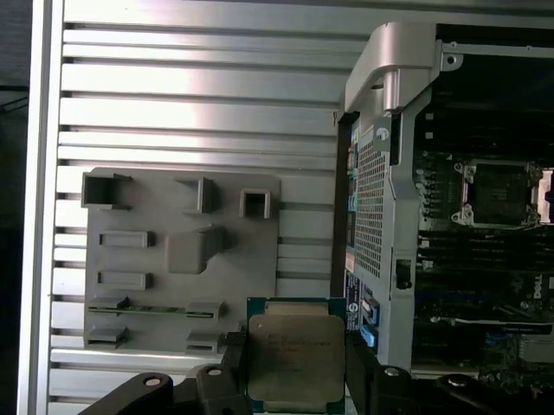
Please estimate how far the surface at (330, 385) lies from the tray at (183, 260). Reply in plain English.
The distance of the surface at (330, 385) from the tray at (183, 260) is about 14.2 cm.
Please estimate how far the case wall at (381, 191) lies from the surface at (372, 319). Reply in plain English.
The distance of the case wall at (381, 191) from the surface at (372, 319) is about 9.6 cm.
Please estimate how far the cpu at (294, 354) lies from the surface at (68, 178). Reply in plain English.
The distance of the cpu at (294, 354) from the surface at (68, 178) is about 36.7 cm.
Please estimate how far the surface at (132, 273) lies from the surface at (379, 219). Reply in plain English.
The distance of the surface at (132, 273) from the surface at (379, 219) is about 27.5 cm.
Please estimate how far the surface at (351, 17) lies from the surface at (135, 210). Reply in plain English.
The distance of the surface at (351, 17) from the surface at (135, 210) is about 33.4 cm.
